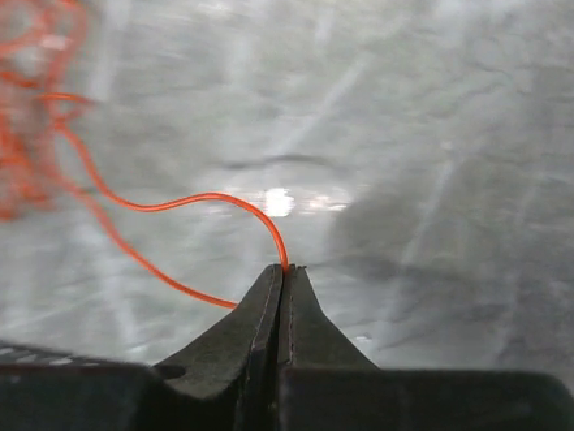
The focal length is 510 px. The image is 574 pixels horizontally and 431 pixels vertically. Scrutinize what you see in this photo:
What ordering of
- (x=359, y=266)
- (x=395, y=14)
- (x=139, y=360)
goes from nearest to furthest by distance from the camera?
(x=395, y=14) < (x=359, y=266) < (x=139, y=360)

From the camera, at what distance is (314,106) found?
0.161 m

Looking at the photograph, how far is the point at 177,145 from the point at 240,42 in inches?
1.71

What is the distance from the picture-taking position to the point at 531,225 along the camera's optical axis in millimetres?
144

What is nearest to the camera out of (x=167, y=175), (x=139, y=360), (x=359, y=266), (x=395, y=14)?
(x=395, y=14)

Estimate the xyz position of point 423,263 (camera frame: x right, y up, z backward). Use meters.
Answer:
(0.043, -0.015, -0.160)

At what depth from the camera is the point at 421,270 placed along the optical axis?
161mm

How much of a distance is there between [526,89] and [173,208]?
4.94 inches

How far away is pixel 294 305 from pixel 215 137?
0.087 meters

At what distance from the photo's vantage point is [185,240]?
19.4 cm

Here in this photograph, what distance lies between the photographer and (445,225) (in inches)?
6.07

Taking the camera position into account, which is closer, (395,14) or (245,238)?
(395,14)

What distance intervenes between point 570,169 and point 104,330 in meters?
0.189

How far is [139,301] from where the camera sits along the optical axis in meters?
0.211

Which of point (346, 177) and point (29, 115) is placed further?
point (29, 115)

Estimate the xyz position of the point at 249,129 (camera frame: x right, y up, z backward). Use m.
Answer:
(-0.013, 0.029, -0.172)

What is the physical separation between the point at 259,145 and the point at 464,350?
94mm

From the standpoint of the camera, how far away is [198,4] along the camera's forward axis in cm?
16.8

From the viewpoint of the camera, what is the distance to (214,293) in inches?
7.67

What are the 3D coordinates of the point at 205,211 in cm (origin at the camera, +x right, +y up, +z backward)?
(-3.0, 0.1, -18.7)

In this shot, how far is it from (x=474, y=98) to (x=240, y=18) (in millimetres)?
77

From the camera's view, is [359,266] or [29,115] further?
[29,115]

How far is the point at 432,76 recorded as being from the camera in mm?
145
